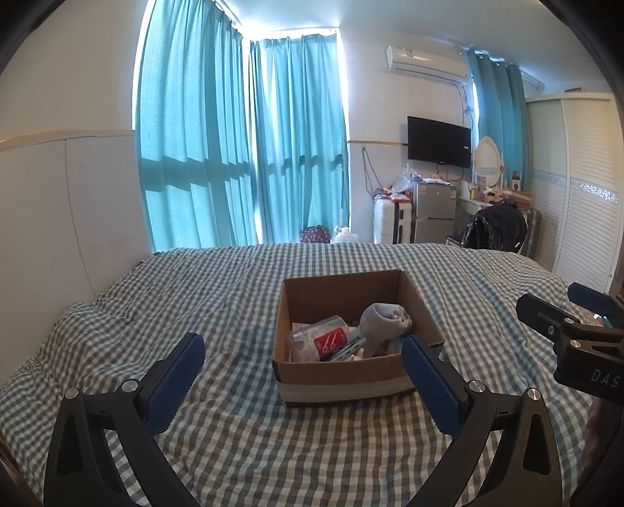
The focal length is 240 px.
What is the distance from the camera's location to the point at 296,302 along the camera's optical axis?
1.431 feet

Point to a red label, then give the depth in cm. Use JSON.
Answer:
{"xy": [322, 339], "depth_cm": 34.0}

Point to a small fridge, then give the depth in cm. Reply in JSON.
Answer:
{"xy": [435, 213], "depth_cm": 181.1}

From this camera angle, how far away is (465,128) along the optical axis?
67.22 inches

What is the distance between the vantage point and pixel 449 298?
0.462 m

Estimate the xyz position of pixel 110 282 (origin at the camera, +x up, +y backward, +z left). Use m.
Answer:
(-0.049, -0.584, 0.613)

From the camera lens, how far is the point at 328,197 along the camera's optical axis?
2396mm

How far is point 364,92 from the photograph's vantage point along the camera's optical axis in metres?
1.794

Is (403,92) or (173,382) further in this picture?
(403,92)

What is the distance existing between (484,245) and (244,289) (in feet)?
4.740

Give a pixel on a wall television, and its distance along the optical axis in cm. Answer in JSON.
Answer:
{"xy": [439, 142], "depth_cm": 182.2}

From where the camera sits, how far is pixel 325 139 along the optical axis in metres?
2.145

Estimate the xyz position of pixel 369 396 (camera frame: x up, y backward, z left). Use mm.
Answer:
(-180, -290, -92)

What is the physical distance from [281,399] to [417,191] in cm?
193.4

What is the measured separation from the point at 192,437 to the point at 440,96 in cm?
284.1

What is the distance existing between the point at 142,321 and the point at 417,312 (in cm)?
57.3

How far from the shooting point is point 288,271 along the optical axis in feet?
2.075

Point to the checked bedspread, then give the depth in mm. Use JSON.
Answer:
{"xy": [234, 449], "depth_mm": 234}

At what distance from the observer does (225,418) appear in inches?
10.54

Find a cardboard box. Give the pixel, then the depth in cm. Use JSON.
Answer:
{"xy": [343, 374], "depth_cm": 26.2}

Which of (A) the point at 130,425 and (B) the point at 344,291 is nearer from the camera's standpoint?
(A) the point at 130,425

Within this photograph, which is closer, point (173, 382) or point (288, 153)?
point (173, 382)

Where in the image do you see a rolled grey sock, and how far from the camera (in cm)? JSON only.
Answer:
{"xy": [384, 322], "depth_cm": 31.6}
